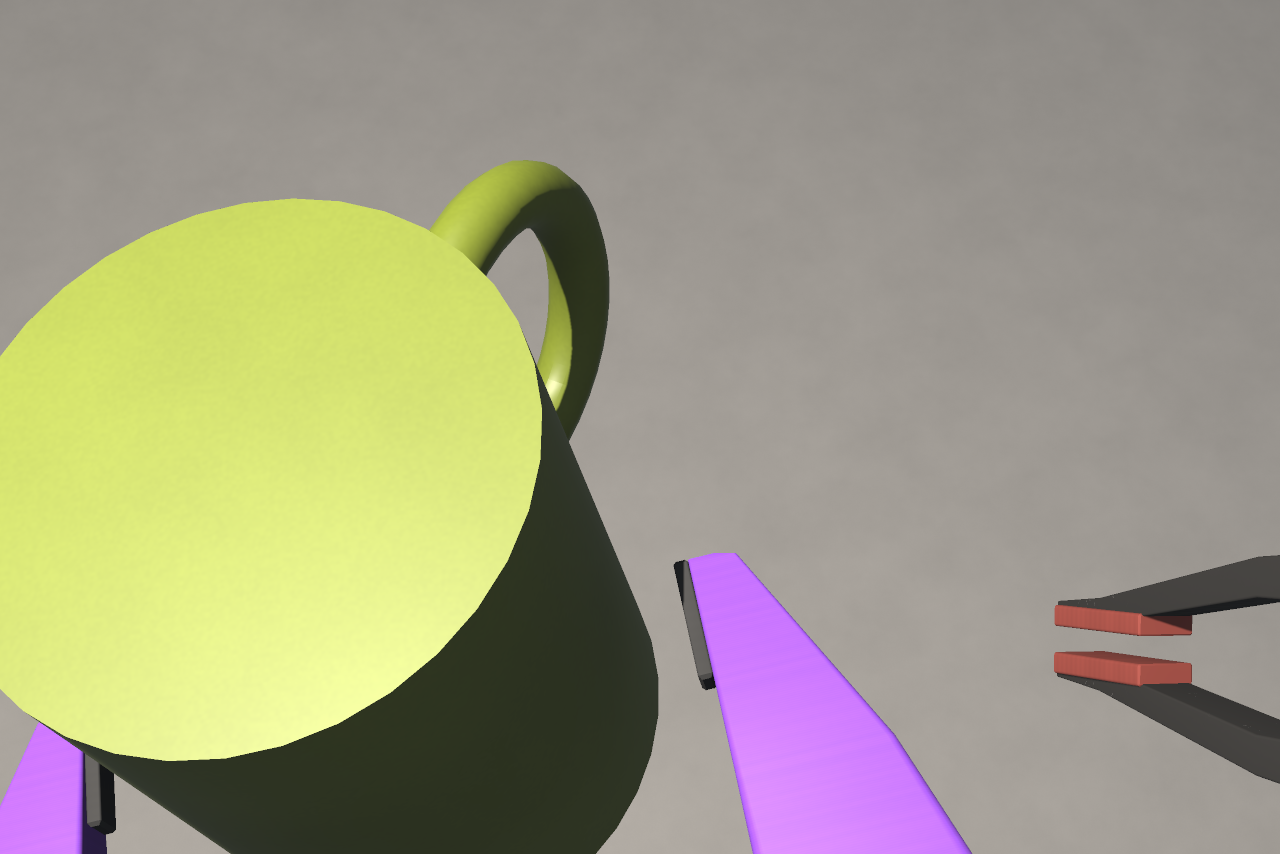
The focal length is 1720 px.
<question>Of the spot at (784,203) and the mug near (328,530), which is a longer way from the camera? Reply in plain English.</question>
<answer>Measured from the camera, the farther of the spot at (784,203) and the mug near (328,530) is the spot at (784,203).</answer>
<question>Looking at this photo, is the spot at (749,572) farther from the camera than the spot at (752,447)? (yes/no)</question>
<answer>no</answer>
<question>Between the mug near (328,530) and the spot at (202,313), what's the distance? A rough figure will do. Reply in plain English.</question>
<answer>The estimated distance from the spot at (202,313) to the mug near (328,530) is 4 cm.</answer>
